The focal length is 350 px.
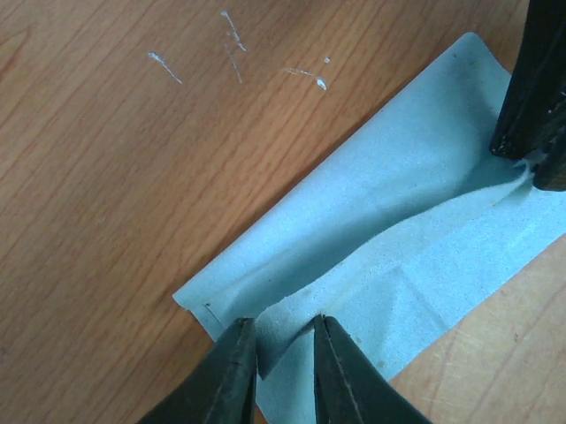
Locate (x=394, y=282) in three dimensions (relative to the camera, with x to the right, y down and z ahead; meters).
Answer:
(0.036, 0.022, 0.109)

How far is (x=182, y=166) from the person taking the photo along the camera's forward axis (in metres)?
0.122

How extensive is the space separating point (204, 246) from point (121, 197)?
3.5 centimetres

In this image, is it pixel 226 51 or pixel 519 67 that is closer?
pixel 519 67

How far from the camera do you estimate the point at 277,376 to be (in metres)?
0.103

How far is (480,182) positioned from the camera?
114 millimetres

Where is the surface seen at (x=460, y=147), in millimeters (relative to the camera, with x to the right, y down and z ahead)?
(61, -22, 116)

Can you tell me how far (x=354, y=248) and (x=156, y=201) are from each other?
2.70 inches

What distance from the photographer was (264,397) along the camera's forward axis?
0.102 m

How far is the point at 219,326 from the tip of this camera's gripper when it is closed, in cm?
2.4

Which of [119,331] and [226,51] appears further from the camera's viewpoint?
[226,51]

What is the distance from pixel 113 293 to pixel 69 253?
21 mm

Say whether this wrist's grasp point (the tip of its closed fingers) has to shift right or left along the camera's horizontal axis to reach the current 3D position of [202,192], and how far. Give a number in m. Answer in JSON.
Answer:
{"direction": "left", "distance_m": 0.028}

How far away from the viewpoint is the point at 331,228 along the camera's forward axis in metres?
0.113

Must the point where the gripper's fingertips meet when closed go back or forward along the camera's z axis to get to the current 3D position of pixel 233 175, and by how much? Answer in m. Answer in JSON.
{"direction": "forward", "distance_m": 0.026}

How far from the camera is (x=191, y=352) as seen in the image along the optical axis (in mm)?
109

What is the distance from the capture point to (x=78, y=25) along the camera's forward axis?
0.137 metres

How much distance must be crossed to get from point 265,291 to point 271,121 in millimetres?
60

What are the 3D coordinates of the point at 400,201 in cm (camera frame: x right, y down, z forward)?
(4.0, -0.4, 11.4)

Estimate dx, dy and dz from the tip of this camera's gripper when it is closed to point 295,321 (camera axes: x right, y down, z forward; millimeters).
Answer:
(3, -5, 0)

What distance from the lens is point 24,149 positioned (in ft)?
0.413

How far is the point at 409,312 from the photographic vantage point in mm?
107

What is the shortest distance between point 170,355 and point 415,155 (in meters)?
0.103

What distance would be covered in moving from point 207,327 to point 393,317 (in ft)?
0.191

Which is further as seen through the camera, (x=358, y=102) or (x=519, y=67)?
(x=358, y=102)
